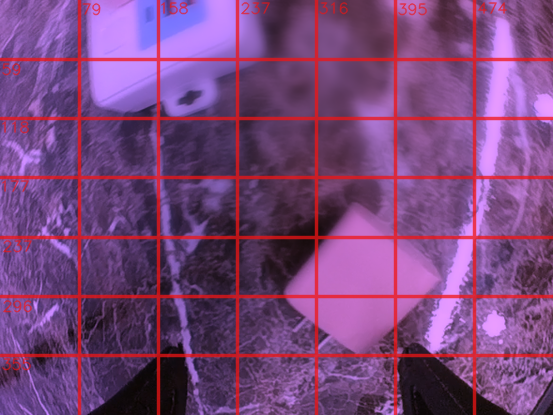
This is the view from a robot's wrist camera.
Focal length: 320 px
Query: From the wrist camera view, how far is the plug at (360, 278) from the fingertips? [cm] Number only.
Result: 3.6
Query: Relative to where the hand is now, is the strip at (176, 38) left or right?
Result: left
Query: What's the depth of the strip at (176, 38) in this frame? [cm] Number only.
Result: 11.0
